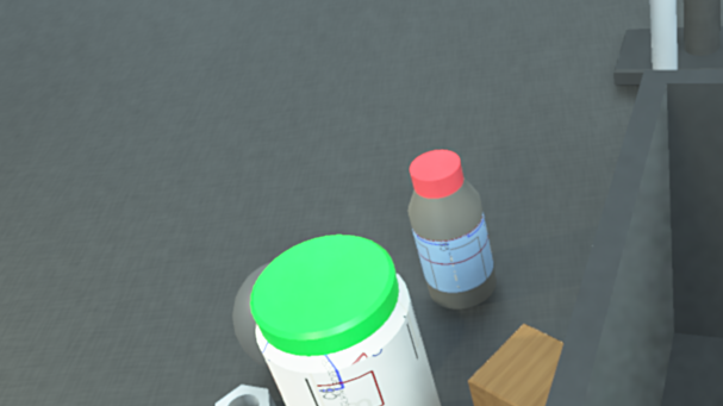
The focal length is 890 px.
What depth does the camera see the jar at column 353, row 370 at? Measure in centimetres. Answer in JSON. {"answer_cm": 39.1}
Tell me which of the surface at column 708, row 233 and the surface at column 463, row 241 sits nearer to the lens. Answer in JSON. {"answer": "surface at column 708, row 233"}
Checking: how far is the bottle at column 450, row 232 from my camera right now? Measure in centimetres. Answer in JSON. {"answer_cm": 52.5}
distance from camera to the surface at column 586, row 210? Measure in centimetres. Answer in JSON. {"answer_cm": 60.9}
